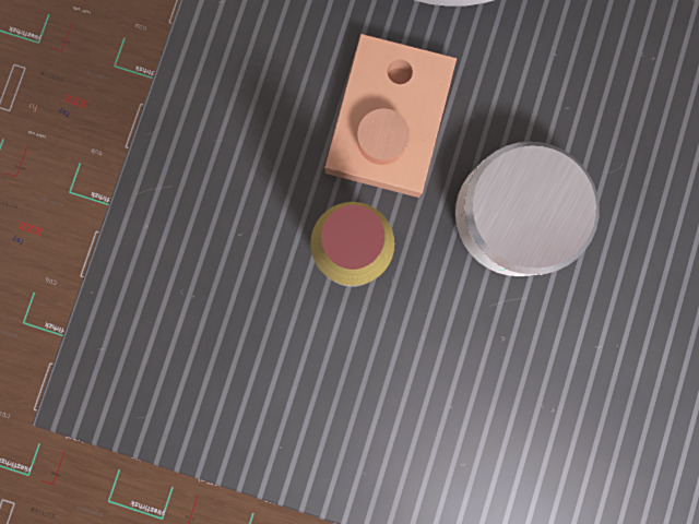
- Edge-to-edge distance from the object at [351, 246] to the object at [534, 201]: 52 millimetres
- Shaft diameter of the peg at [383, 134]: 34 millimetres
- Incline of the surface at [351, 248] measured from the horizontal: 0°
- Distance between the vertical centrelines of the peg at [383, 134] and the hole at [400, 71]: 48 millimetres
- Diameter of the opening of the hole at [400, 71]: 17 millimetres
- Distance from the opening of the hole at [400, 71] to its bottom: 12 millimetres
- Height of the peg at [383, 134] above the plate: 12 millimetres
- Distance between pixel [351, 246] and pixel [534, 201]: 140 millimetres
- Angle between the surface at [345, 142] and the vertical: 90°
